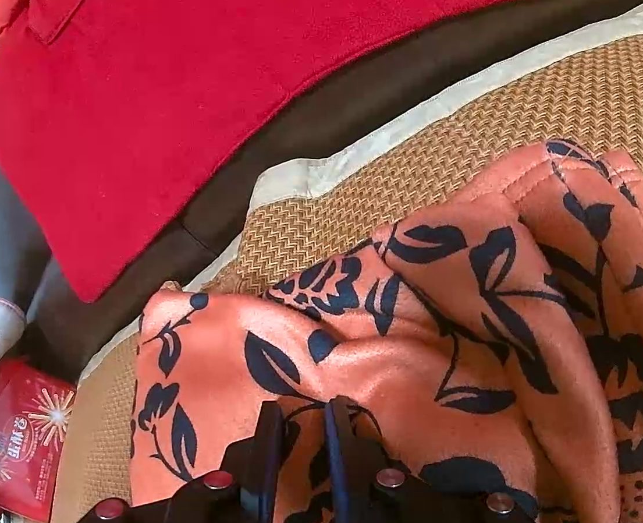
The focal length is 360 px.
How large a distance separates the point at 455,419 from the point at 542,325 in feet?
0.115

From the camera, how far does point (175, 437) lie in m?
0.127

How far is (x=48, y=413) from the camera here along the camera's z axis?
52.6cm

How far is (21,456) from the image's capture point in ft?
1.430

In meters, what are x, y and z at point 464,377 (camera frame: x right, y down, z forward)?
(0.042, 0.032, 0.093)

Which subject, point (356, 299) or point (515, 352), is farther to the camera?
point (356, 299)

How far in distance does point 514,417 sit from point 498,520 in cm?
3.4

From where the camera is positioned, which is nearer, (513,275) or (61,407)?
(513,275)

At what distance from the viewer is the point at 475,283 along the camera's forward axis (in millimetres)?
96

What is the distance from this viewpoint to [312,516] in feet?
0.286

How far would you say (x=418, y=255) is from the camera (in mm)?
111

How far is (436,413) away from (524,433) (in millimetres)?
27

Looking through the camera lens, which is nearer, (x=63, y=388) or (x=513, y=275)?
(x=513, y=275)

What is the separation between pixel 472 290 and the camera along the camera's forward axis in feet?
0.318

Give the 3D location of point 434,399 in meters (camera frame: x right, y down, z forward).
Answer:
(0.033, 0.038, 0.093)

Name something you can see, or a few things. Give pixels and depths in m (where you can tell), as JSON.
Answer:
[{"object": "orange garment", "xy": [468, 371], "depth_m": 0.093}, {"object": "mat", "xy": [613, 98]}, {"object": "red printed packet", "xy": [20, 441], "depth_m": 0.448}]

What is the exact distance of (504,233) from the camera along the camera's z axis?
95mm

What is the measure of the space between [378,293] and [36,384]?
2.539 feet
